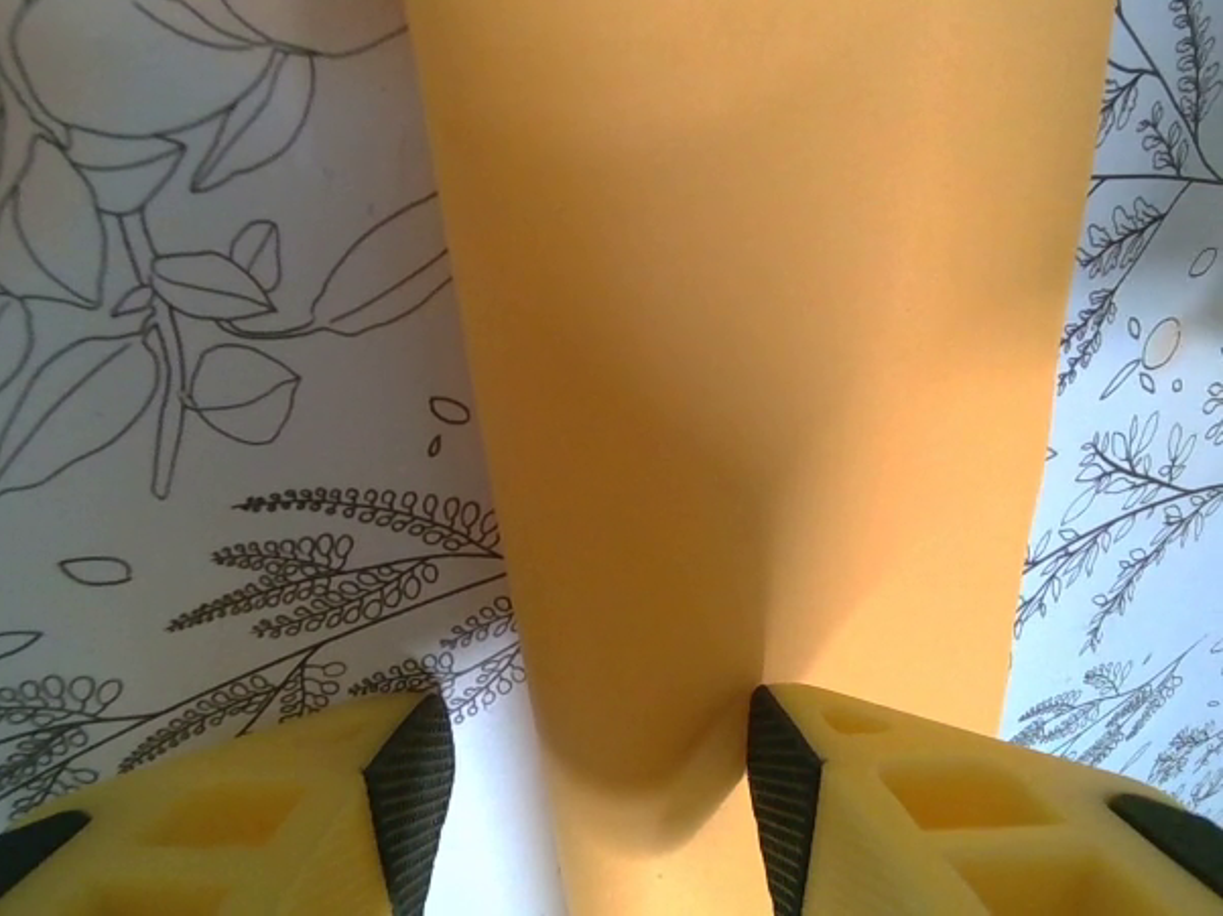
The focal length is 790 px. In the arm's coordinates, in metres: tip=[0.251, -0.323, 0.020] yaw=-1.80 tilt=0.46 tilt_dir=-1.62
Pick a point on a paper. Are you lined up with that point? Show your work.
Paper: at (210, 504)
Spot straight below the gripper: (582, 701)
Offset right in the picture ≈ -0.036 m
Offset up in the picture ≈ 0.035 m
Picture right, in the arm's axes = (cos(yaw), sin(yaw)) = (cos(-1.80), sin(-1.80)) = (-0.227, -0.974)
Picture up, in the arm's axes = (-sin(yaw), cos(yaw)) = (0.974, -0.227)
Move = offset right × picture right + offset up × picture up = -0.036 × (-0.227, -0.974) + 0.035 × (0.974, -0.227) = (0.042, 0.027) m
New position = tip + move = (0.251, -0.323) + (0.042, 0.027) = (0.293, -0.296) m
Length of the move = √(0.042² + 0.027²) = 0.050 m
Lined up (within 0.02 m)? 0.050 ≥ 0.02, so no
